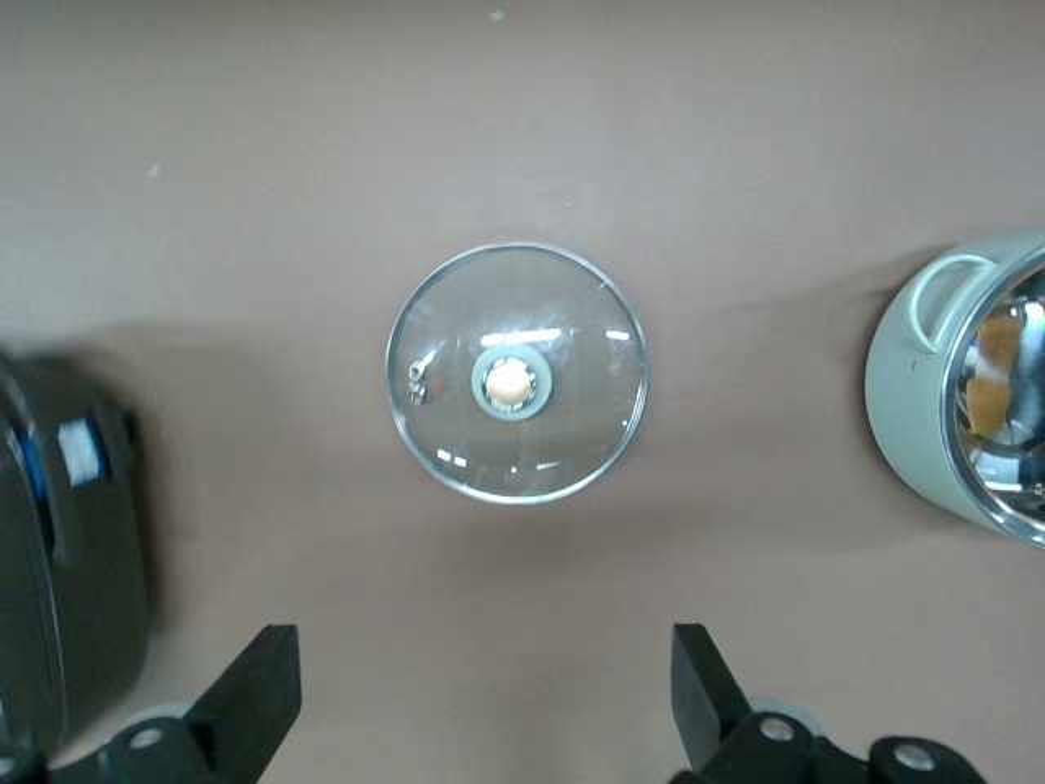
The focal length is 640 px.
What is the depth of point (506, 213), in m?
0.564
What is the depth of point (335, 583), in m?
0.620
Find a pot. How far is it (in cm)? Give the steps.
Position in the image: (929, 423)
Opposite edges: (954, 249), (954, 513)
Apparent size = 513 - 249 = 264 px
Actual size ≈ 20.2 cm
Distance from the camera = focal length · actual size / apparent size = 640 · 20.2 / 264 = 49.0 cm
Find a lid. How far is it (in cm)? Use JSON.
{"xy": [515, 373], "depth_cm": 54.4}
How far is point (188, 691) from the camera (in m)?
0.646
